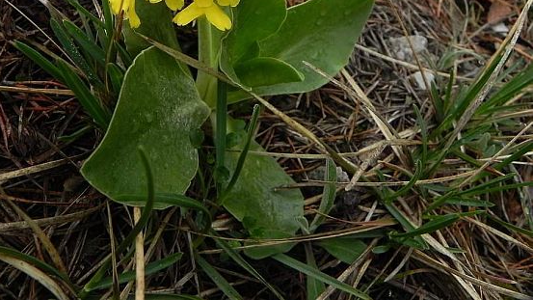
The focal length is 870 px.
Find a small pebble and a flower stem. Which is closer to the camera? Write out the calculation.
Small pebble: at (405, 46), depth ≈ 33.3 cm
Flower stem: at (207, 61), depth ≈ 27.5 cm
Depths: 27.5 < 33.3
Answer: flower stem
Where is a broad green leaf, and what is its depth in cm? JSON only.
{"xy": [148, 131], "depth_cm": 24.9}
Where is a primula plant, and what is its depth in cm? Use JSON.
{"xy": [224, 66], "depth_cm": 26.1}
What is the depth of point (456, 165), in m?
0.29
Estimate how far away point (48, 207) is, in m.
0.25
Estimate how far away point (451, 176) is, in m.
0.28
